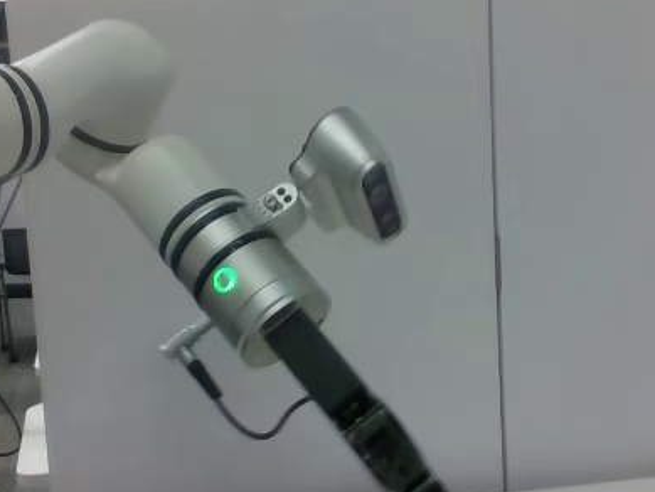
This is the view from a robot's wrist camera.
[request] What's the depth to point (315, 449)? Round it.
[reply] 90 cm.
[request] Determine whether point (96, 433) is located at a distance greater than 38 cm from the camera.
[reply] Yes.
[request] please estimate depth for point (482, 236)
Round it.
[reply] 91 cm.
